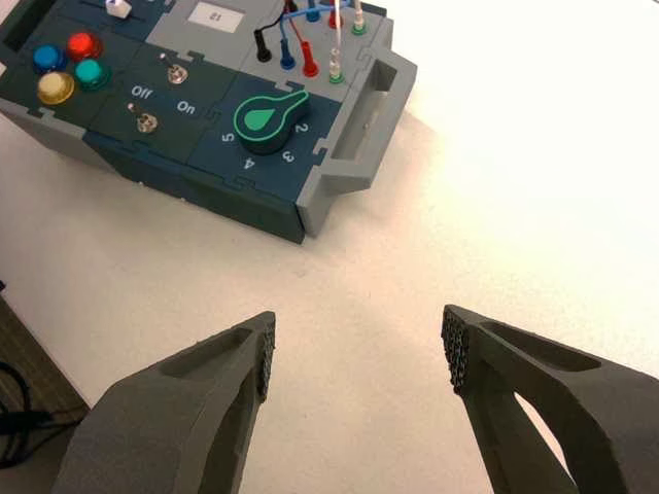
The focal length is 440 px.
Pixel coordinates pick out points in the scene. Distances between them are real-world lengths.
The distance separating the spot at (443, 453) and the spot at (340, 107) is roughly 30 centimetres.
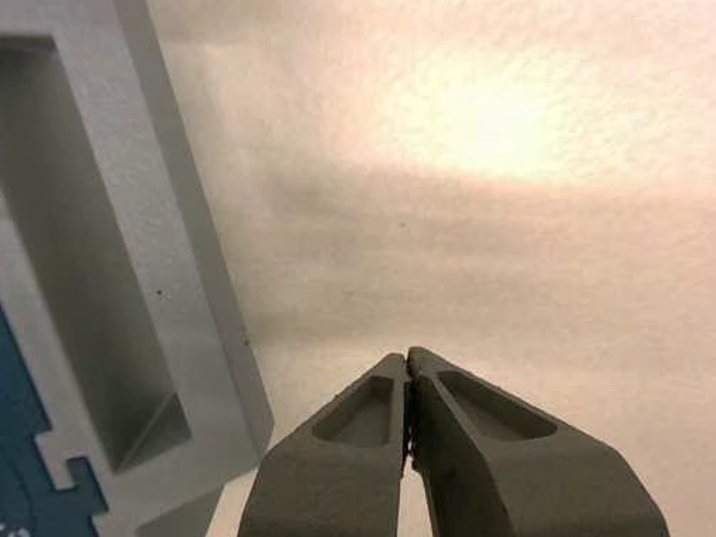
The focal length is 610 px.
The distance separating the spot at (445, 510) and the spot at (447, 182) is roughly 14 centimetres.
